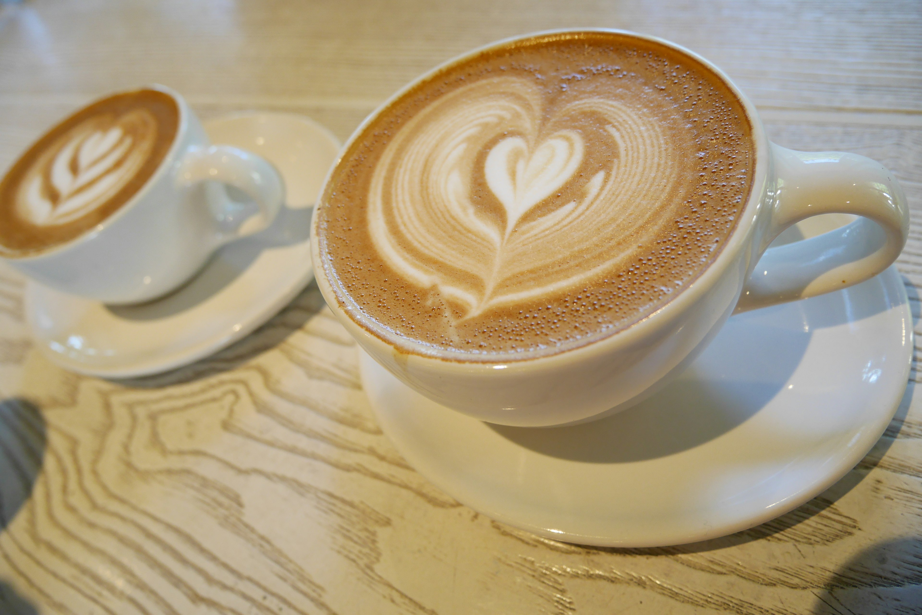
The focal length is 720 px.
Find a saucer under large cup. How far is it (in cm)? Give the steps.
Position in the image: (685, 431)
Opposite edges: (438, 486), (906, 375)
Span in pixels = sqrt((906 - 438)^2 + (486 - 375)^2) = 481 px
True span ≈ 13.2 cm
Distance from the camera = focal length * true span / span in pixels = 720 * 13.2 / 481 = 19.8 cm
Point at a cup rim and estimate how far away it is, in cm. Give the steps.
Position in the image: (606, 341)
Opposite edges: (333, 308), (768, 168)
Span in pixels = sqrt((768 - 333)^2 + (308 - 168)^2) = 457 px
True span ≈ 10.4 cm
Distance from the camera = focal length * true span / span in pixels = 720 * 10.4 / 457 = 16.4 cm
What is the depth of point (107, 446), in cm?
26.4
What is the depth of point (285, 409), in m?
0.25
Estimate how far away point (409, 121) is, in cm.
23.9
